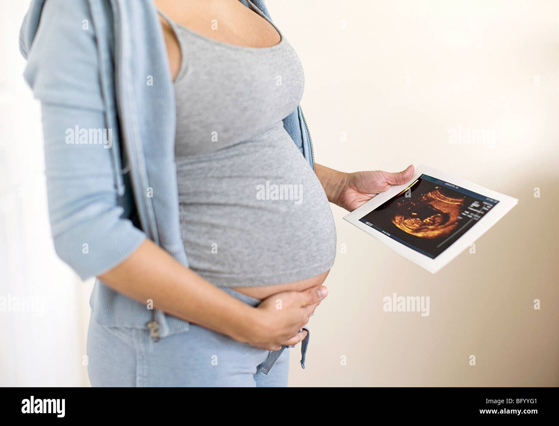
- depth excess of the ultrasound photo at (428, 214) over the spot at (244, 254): 0.131 m
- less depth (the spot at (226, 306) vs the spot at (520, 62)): the spot at (226, 306)
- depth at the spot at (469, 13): 1.199 m
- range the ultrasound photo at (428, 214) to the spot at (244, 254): 0.264 m
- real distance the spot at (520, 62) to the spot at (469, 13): 0.132 m
